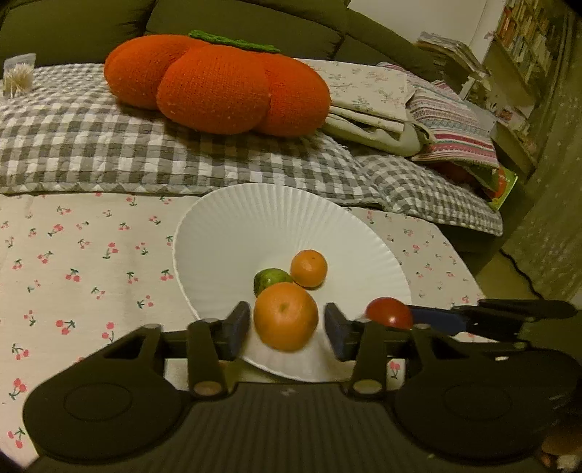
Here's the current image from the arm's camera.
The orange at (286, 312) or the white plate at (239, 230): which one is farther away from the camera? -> white plate
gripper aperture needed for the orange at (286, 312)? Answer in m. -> 0.038
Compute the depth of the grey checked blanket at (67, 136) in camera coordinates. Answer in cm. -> 21.5
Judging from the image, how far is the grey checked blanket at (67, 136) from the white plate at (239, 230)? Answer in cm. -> 23.7
